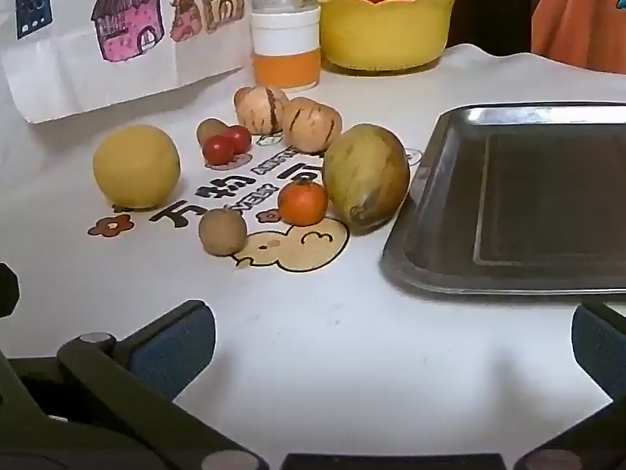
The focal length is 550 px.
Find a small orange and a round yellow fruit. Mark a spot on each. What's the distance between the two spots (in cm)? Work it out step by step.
Small orange: pixel (303, 201), depth ≈ 31.6 cm
Round yellow fruit: pixel (134, 165), depth ≈ 32.4 cm
Difference across the image ≈ 11.4 cm
Depth difference = 32.4 − 31.6 = 0.8 cm
Distance = √(difference across the image² + depth difference²) = √(11.4² + 0.8²) = 11.4 cm
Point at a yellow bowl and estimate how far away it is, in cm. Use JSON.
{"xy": [393, 35], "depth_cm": 64.6}
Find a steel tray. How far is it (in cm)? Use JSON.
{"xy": [528, 198], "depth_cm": 34.8}
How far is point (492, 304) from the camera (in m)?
0.247
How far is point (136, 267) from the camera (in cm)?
27.9
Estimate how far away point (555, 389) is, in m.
0.193
